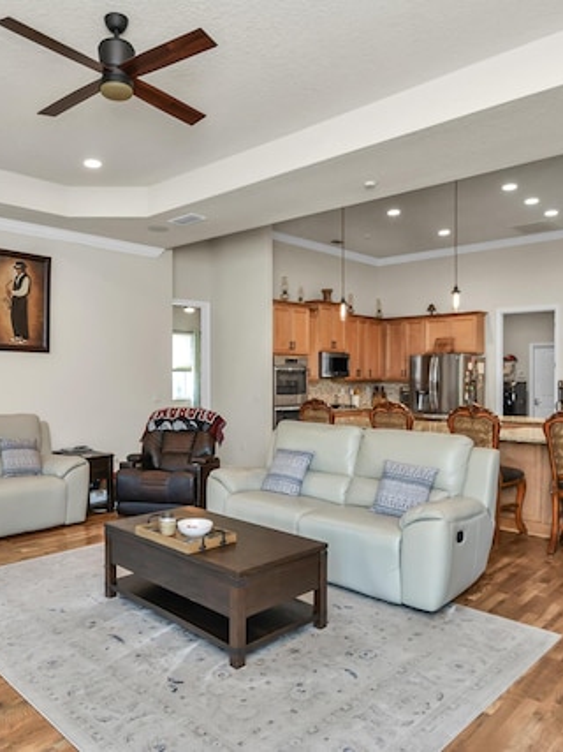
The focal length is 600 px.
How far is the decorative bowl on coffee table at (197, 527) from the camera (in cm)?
331.0
